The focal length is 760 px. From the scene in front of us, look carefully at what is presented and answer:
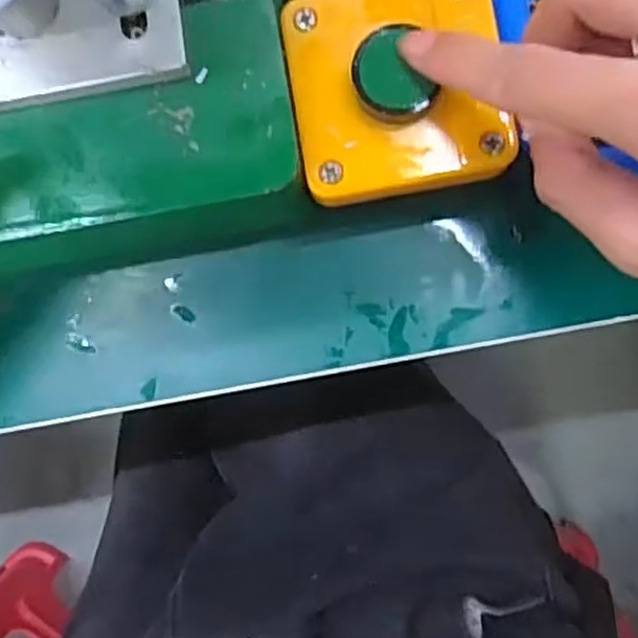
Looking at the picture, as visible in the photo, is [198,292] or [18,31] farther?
[198,292]

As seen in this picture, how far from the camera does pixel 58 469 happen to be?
1014 millimetres

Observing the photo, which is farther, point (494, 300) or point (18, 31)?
point (494, 300)

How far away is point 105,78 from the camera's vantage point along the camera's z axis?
235mm

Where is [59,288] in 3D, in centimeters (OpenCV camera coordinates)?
(-10.6, -1.3, 30.2)

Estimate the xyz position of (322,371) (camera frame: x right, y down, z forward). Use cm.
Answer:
(0.0, 1.9, 29.5)

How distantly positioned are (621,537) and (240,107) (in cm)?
86.8

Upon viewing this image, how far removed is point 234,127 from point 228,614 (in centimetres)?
31.6

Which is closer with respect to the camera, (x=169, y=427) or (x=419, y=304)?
(x=419, y=304)

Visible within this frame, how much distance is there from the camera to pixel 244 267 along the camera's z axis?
0.302 meters

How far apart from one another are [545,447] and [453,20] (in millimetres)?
815

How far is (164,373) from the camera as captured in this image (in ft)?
0.984

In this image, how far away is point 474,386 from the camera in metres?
1.042

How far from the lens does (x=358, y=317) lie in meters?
0.295

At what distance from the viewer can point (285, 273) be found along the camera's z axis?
300 mm

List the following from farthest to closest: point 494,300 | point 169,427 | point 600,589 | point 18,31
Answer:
point 169,427
point 600,589
point 494,300
point 18,31

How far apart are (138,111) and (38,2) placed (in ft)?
0.153

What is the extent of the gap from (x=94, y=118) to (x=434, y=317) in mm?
143

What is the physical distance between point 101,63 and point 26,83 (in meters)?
0.025

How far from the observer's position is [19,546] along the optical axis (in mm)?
1018

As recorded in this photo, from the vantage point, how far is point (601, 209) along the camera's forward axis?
0.215 m

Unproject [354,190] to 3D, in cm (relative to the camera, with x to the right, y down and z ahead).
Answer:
(1.1, -4.2, 24.8)

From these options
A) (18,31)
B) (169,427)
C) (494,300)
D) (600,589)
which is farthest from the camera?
(169,427)
